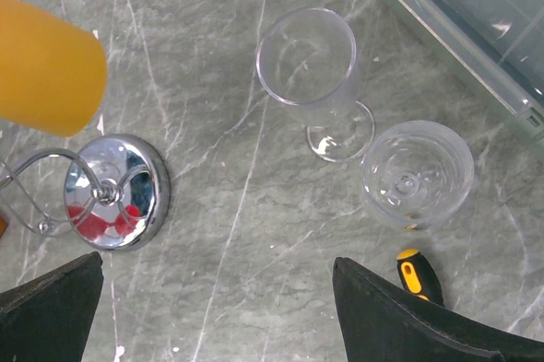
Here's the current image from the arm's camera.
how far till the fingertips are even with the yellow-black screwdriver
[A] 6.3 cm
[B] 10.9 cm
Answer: B
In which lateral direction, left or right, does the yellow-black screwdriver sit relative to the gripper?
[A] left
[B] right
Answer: B
